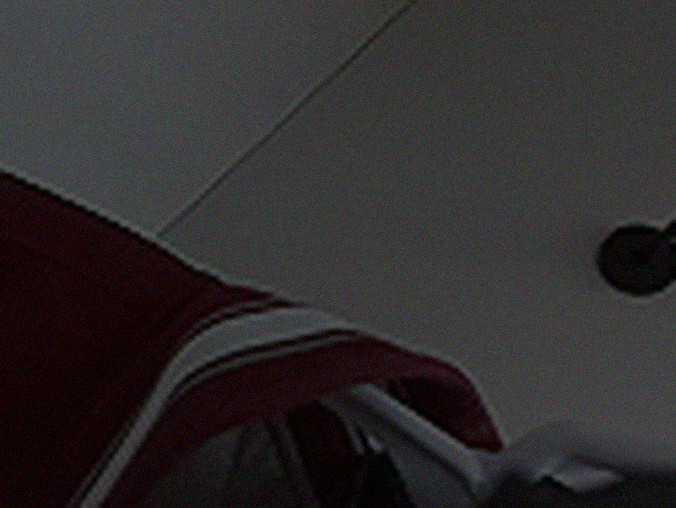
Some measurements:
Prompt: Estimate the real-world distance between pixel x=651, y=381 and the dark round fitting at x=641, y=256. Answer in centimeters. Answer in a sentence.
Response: My estimate is 8.3 cm.

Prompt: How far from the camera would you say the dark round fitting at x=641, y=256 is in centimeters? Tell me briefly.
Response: Somewhere near 32.5 cm.

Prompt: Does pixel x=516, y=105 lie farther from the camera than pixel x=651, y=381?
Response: yep

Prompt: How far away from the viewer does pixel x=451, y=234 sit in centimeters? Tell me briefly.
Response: Approximately 36.0 cm.

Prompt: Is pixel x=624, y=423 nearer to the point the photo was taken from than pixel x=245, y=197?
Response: yep

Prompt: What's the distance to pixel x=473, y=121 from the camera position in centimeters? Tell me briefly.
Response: 38.5 cm from the camera.

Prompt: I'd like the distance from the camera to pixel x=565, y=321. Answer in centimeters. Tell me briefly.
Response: 32.5 cm.

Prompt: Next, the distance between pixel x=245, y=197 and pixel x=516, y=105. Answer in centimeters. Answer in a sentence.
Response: The distance is about 22.8 cm.

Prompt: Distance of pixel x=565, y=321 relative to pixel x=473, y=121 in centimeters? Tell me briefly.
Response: Around 16.9 cm, point to point.

